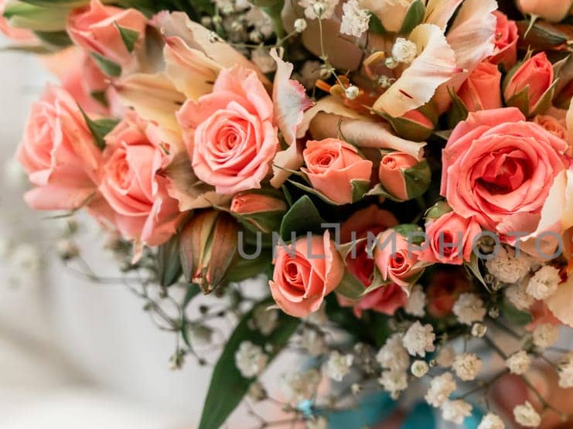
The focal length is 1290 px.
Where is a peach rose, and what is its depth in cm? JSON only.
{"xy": [500, 170], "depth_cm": 34.0}
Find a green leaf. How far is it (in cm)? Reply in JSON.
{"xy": [231, 376], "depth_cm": 41.9}
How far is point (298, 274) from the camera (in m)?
0.353
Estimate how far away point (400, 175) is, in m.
0.352
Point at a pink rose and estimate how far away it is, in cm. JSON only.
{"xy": [138, 182], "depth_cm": 35.8}
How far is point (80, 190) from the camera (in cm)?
38.5
